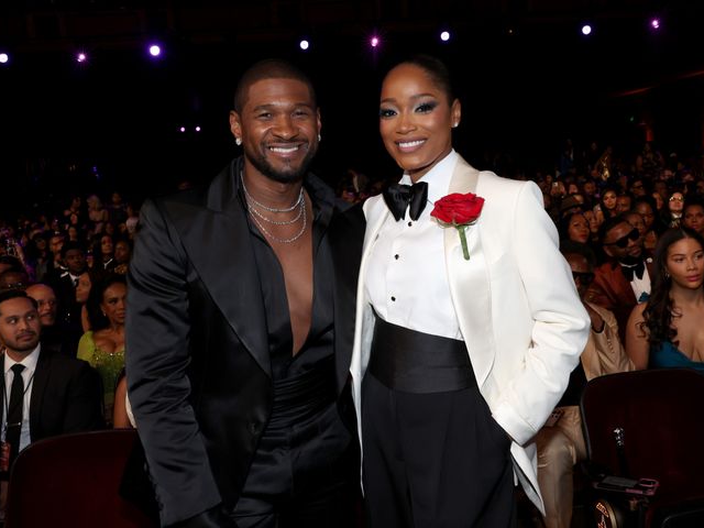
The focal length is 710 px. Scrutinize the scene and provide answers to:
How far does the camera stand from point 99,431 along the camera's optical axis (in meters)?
2.76

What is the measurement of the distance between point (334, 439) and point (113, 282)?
294cm

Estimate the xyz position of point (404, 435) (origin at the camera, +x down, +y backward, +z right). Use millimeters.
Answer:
(505, -2088, 154)

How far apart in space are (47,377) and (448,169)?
2484 mm

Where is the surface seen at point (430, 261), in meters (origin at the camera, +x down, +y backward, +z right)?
(-0.01, -2.08, 0.23)

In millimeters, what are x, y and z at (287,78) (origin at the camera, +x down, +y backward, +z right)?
(-550, -2096, -191)

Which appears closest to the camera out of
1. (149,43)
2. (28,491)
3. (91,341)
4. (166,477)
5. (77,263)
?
(166,477)

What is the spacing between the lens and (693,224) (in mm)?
6566

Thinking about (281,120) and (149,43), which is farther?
(149,43)

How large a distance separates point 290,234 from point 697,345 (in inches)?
99.4

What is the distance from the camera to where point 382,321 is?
2197 mm

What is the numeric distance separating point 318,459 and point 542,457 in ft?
5.47

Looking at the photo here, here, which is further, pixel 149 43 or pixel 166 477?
pixel 149 43

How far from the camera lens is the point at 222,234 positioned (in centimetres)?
199

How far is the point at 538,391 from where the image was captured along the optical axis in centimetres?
195

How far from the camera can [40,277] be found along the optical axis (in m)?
8.52

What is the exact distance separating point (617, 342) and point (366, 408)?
2245mm

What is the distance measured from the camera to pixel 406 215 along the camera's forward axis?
2.24 m

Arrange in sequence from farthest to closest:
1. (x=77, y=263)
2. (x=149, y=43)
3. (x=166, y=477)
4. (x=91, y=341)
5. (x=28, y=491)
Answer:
1. (x=149, y=43)
2. (x=77, y=263)
3. (x=91, y=341)
4. (x=28, y=491)
5. (x=166, y=477)

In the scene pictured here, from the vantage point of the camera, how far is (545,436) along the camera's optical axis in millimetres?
3451

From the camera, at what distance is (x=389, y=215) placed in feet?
7.58

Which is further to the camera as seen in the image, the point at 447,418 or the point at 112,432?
the point at 112,432

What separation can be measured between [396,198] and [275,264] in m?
0.45
